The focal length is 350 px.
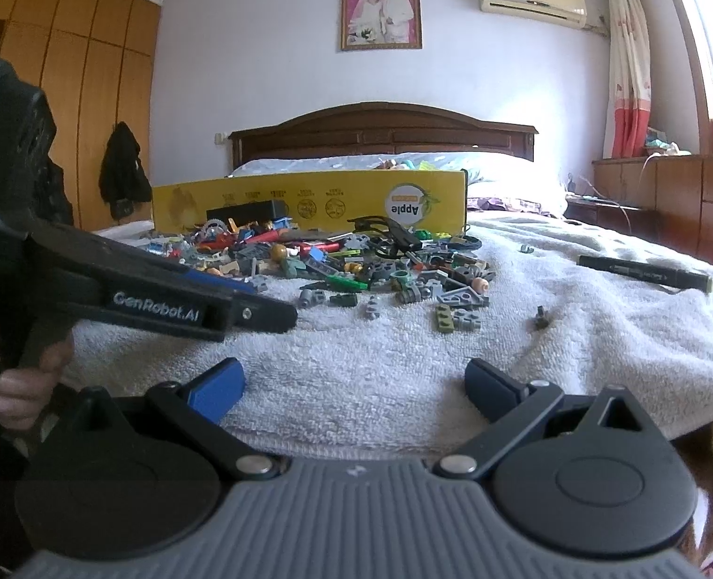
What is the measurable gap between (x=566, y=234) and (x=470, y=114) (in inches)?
77.02

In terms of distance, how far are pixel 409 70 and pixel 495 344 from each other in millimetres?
2402

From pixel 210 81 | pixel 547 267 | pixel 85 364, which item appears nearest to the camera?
pixel 85 364

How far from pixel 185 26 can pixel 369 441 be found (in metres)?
3.446

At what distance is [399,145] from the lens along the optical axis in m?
2.138

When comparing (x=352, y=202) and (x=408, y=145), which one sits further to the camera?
(x=408, y=145)

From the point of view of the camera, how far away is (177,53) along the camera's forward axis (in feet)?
7.280

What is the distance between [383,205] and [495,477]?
426 mm

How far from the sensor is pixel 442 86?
2003 mm

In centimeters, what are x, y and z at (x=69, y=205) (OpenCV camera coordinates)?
(-196.0, -55.5, 173.3)

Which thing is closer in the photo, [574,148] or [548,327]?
[548,327]

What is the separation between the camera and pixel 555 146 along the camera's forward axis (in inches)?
76.83

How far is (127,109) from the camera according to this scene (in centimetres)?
213.5

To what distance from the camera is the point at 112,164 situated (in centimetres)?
204.5

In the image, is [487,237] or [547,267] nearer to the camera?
[547,267]

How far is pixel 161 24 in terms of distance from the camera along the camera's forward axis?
215.3 cm

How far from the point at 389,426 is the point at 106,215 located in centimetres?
286.6

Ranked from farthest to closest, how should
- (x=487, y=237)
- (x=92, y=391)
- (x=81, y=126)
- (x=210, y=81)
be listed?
(x=210, y=81)
(x=81, y=126)
(x=487, y=237)
(x=92, y=391)

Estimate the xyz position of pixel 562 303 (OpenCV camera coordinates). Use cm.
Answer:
(12.7, 0.9, 18.9)

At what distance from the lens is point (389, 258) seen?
0.316 m

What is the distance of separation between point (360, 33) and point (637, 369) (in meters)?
2.622

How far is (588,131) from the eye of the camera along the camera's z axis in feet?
6.091

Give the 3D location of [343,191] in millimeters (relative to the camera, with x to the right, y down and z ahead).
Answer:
(-18, -131, 453)
